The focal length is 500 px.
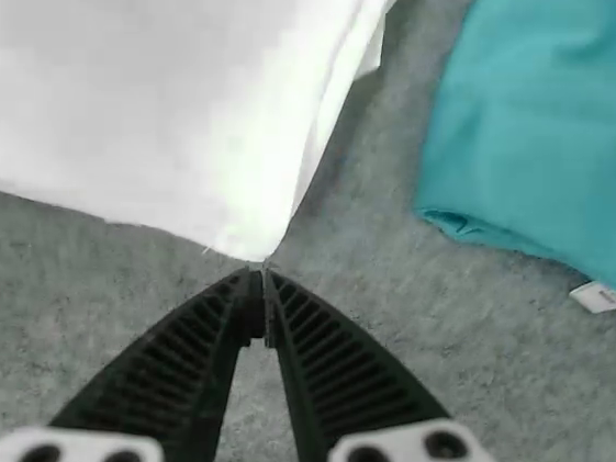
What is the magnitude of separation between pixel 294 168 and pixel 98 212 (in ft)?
0.26

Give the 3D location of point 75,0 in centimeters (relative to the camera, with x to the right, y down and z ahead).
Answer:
(-7.8, -7.8, 16.5)

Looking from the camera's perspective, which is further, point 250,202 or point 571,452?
point 571,452

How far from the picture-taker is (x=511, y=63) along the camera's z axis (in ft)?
0.53

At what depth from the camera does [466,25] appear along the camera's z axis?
0.17 m

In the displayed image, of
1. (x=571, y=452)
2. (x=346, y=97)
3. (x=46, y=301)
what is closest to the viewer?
(x=346, y=97)

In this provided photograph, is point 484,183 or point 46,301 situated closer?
point 484,183

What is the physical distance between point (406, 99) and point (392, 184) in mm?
32

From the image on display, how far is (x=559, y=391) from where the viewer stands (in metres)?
0.23

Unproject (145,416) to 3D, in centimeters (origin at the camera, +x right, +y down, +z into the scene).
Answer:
(-2.7, 3.1, 8.4)

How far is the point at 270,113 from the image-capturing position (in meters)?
0.18

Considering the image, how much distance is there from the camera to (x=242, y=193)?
0.19m

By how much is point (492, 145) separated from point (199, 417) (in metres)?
0.12

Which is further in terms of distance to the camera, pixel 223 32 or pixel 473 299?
pixel 473 299

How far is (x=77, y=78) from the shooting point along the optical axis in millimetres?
174

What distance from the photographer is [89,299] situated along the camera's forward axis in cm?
20.7

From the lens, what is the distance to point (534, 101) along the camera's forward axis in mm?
157

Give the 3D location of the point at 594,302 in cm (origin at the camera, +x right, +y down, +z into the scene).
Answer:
(11.3, 2.8, 20.3)

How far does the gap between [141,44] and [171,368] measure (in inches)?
4.80

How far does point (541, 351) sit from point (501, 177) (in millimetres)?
103

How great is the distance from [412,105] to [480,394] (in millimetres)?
133

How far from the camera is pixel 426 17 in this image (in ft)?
0.56

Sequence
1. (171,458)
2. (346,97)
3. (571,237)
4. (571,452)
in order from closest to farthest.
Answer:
(171,458) → (571,237) → (346,97) → (571,452)
